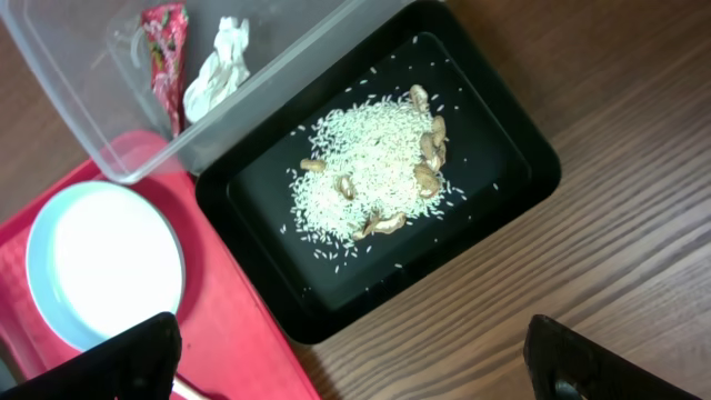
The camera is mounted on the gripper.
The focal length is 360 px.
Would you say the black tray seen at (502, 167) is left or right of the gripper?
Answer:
right
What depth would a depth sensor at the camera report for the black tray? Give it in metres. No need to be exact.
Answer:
~0.31 m
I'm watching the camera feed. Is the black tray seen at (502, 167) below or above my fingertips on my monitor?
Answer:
above
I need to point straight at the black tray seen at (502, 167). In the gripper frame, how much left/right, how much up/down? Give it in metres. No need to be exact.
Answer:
0.13 m right / 0.03 m down
